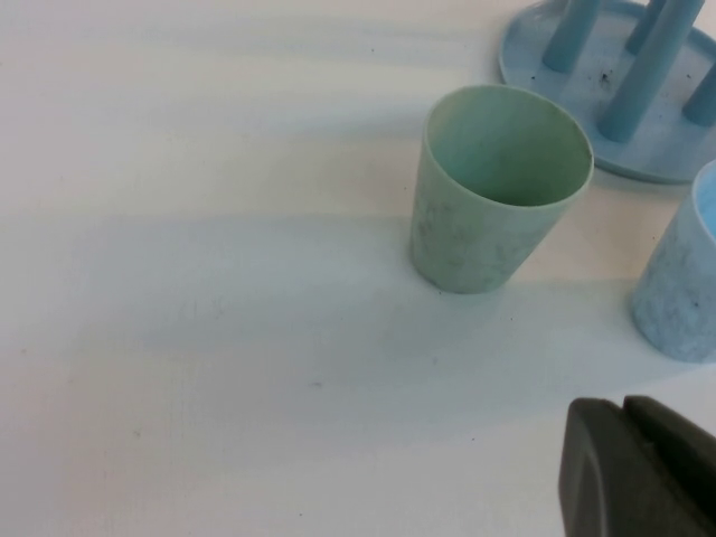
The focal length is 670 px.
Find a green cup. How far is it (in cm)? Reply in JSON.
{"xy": [497, 191], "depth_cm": 37.8}
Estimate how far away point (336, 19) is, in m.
0.507
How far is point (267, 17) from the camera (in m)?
0.497
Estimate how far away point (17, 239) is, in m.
0.353
